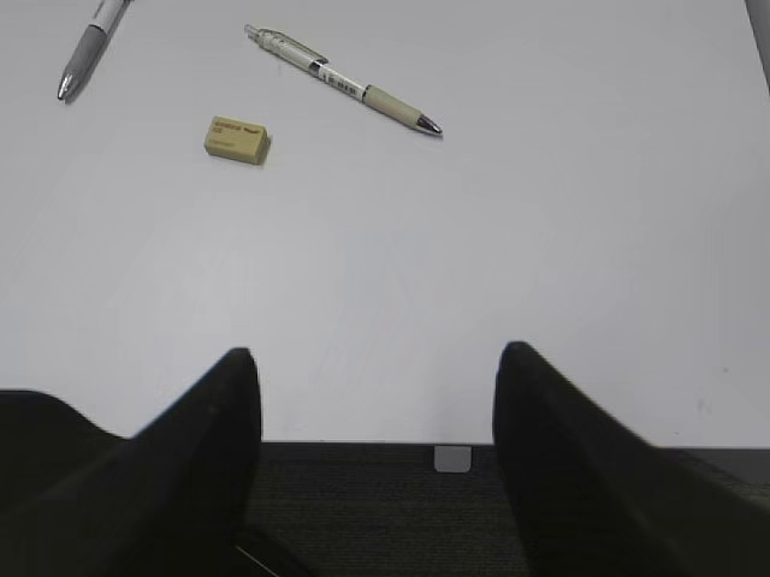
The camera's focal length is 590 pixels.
Length of the eraser?
34 mm
Find the true width of the eraser.
23 mm
How far is the pen at (277,42) from the eraser at (231,138)?
77 mm
